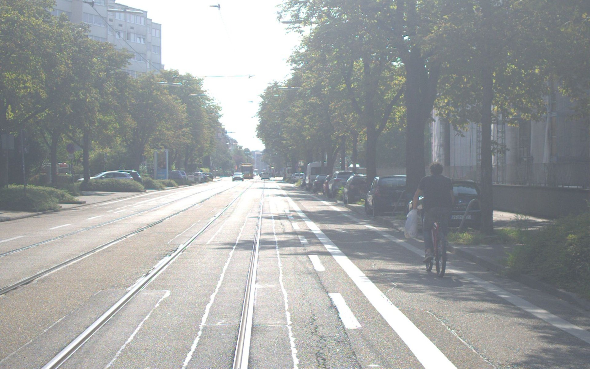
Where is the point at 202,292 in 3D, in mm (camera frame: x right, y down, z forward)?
(-1129, 1386, 13144)

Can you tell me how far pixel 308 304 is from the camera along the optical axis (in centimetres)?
1202

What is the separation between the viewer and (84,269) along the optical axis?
16083mm

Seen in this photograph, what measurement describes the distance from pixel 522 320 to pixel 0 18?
103 feet

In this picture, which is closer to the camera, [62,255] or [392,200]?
[62,255]

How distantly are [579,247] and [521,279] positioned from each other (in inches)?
75.1

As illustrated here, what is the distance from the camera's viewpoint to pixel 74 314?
11.0 metres

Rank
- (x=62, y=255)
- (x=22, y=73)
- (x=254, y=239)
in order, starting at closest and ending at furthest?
(x=62, y=255) → (x=254, y=239) → (x=22, y=73)

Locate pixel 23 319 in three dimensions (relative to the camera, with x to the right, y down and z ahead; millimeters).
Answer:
(-2715, 1391, 10612)

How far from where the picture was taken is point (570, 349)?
372 inches

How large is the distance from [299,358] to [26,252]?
11.9m

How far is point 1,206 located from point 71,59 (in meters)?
6.45

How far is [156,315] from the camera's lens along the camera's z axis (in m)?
11.0

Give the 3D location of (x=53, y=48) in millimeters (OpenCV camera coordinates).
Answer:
(-9404, -5156, 41312)

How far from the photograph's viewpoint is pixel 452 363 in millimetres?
8472

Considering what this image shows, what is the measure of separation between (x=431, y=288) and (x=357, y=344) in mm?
4944

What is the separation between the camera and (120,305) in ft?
38.9

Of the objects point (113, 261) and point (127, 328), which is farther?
point (113, 261)

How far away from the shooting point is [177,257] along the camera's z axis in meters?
18.7

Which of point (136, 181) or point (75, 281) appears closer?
point (75, 281)

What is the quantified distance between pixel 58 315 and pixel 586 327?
5468 mm

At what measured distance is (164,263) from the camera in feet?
55.9

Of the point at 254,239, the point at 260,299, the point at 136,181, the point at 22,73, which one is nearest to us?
the point at 260,299
